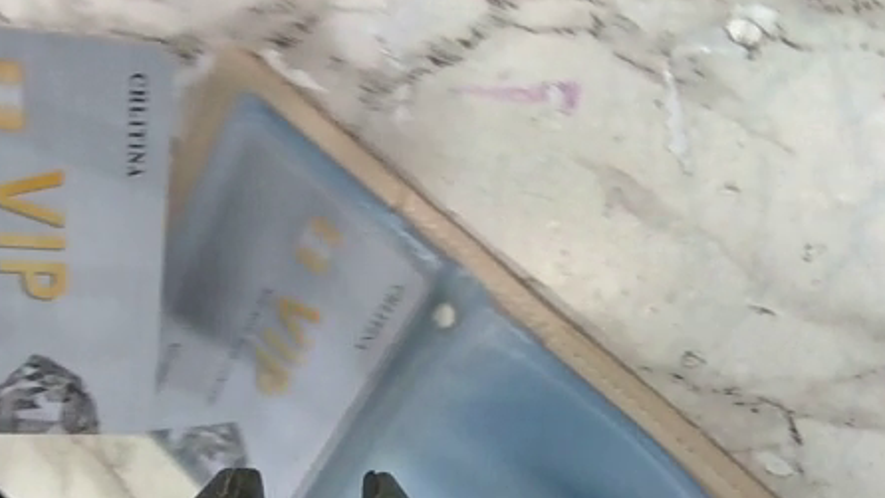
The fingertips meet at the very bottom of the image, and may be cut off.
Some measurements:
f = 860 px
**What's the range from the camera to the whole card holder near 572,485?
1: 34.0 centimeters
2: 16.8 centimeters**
2

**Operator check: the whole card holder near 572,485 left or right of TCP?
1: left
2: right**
2

